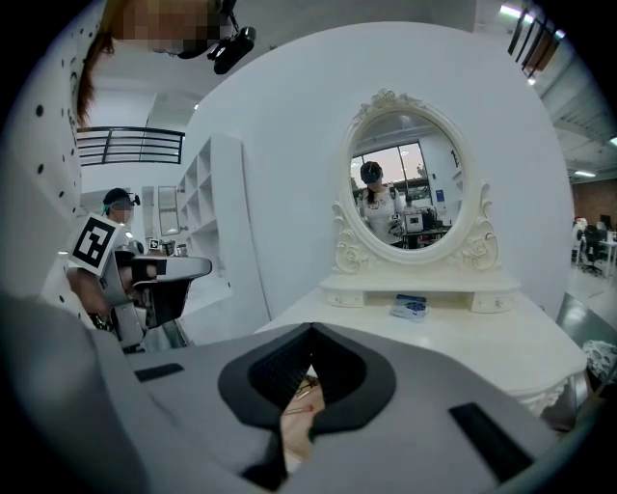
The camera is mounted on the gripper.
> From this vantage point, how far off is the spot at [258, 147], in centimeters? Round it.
I'd say 84 cm.
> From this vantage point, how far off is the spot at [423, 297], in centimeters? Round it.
I'd say 47 cm.
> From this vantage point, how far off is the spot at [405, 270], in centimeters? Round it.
I'd say 50 cm.
